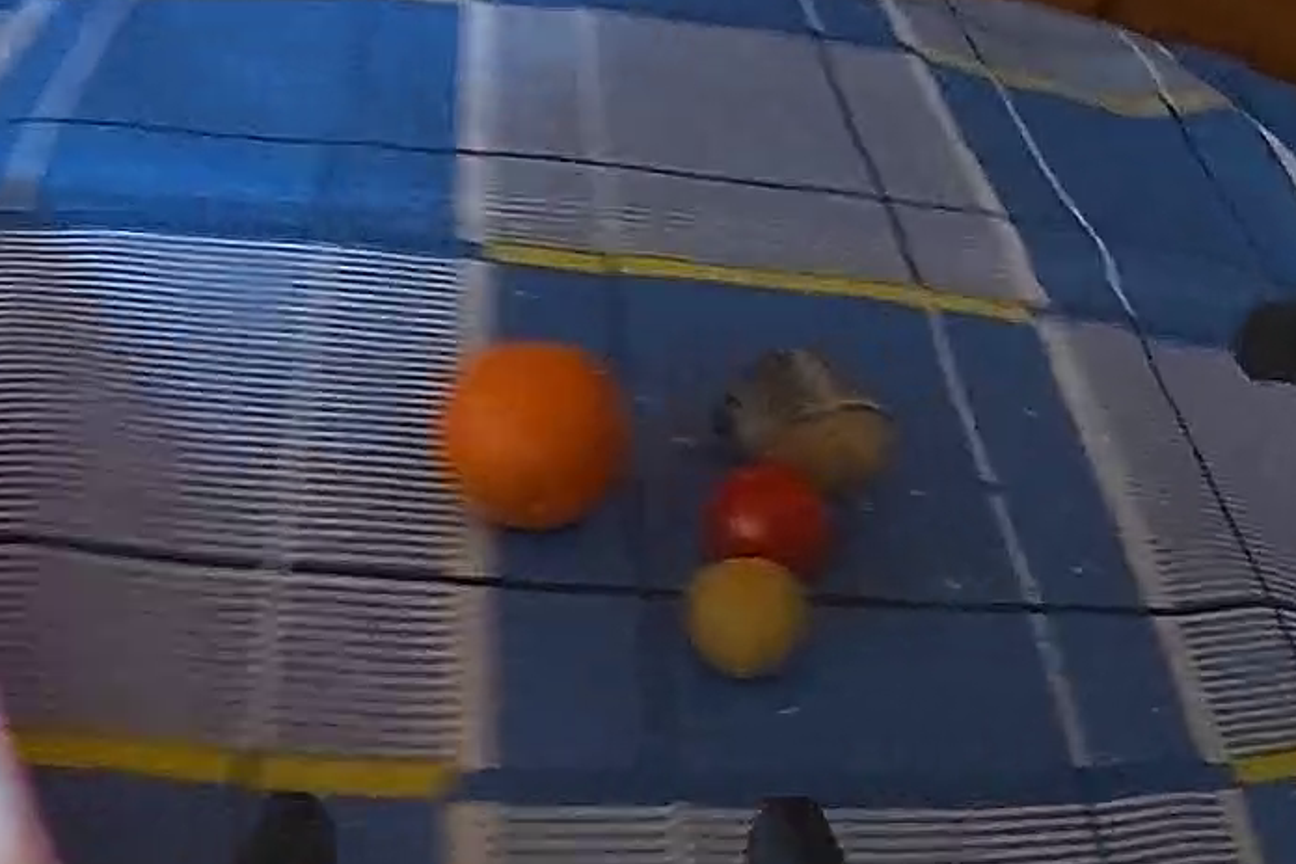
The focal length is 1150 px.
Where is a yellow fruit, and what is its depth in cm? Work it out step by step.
Position in the image: (747, 606)
Endpoints: (746, 555), (746, 678)
Apparent size = 678 - 555 = 123 px
Actual size ≈ 2.5 cm
Distance = focal length × actual size / apparent size = 1150 × 2.5 / 123 = 23.4 cm
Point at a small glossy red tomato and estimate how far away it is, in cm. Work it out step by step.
Position in the image: (768, 513)
Endpoints: (709, 504), (833, 528)
Apparent size = √((833 - 709)² + (528 - 504)²) = 126 px
Actual size ≈ 2.8 cm
Distance = focal length × actual size / apparent size = 1150 × 2.8 / 126 = 25.6 cm
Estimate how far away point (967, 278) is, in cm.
33.2
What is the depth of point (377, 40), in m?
0.377
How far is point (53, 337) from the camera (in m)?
0.267
